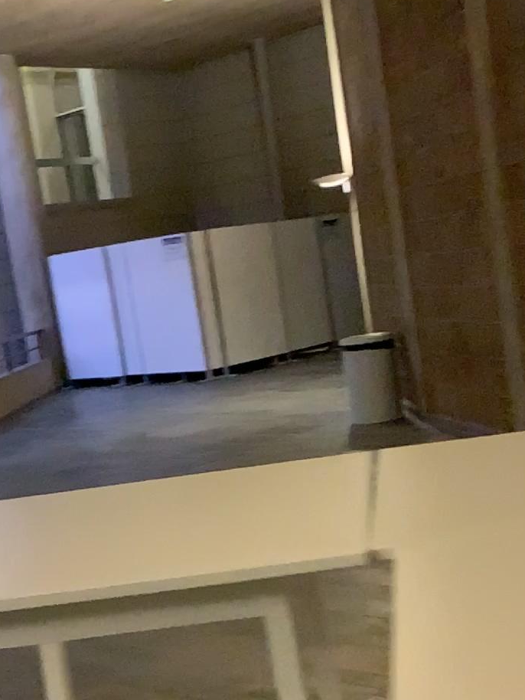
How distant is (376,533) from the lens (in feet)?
4.14

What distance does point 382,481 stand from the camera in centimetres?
146

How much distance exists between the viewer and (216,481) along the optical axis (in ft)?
5.38

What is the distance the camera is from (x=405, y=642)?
2.91 ft

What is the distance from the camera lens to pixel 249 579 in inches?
49.5

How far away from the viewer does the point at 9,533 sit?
150 cm

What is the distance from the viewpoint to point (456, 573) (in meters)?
1.05
